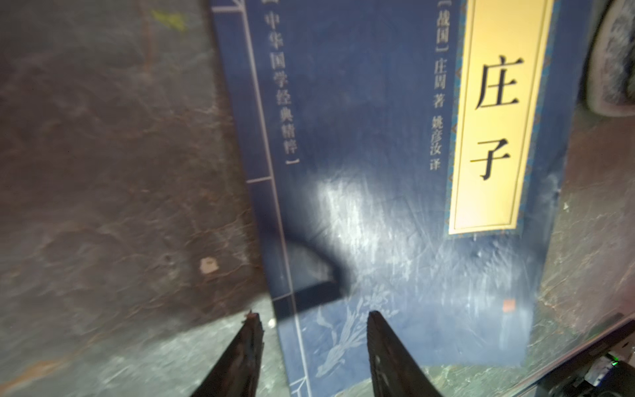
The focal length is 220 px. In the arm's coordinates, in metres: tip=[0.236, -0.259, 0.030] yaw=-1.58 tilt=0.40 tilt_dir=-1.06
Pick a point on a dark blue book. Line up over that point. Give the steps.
Dark blue book: at (360, 154)
Where the gripper would land: (307, 306)
Offset right in the image: about 0.022 m
Offset up in the image: about 0.065 m
Image right, in the arm's axes = (cos(yaw), sin(yaw)) = (cos(-1.58), sin(-1.58)) = (-0.009, -1.000)
Image up, in the arm's axes = (-sin(yaw), cos(yaw)) = (1.000, -0.009)
Move = offset right * image right + offset up * image up = 0.022 * (-0.009, -1.000) + 0.065 * (1.000, -0.009) = (0.065, -0.023) m
Target = tip + move = (0.236, -0.259) + (0.065, -0.023) = (0.301, -0.282) m
Length of the move = sqrt(0.065^2 + (-0.023)^2) = 0.069 m
Lined up before the move (within 0.02 m)? 0.069 >= 0.02, so no
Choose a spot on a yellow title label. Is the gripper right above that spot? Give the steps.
Yellow title label: at (494, 120)
Where the gripper would land: (307, 306)
Offset right in the image: about 0.078 m
Offset up in the image: about 0.078 m
Image right, in the arm's axes = (cos(yaw), sin(yaw)) = (cos(-1.58), sin(-1.58)) = (-0.009, -1.000)
Image up, in the arm's axes = (-sin(yaw), cos(yaw)) = (1.000, -0.009)
Move = offset right * image right + offset up * image up = 0.078 * (-0.009, -1.000) + 0.078 * (1.000, -0.009) = (0.077, -0.079) m
Target = tip + move = (0.236, -0.259) + (0.077, -0.079) = (0.313, -0.338) m
Length of the move = sqrt(0.077^2 + (-0.079)^2) = 0.110 m
Lined up (within 0.02 m)? 0.110 >= 0.02, so no
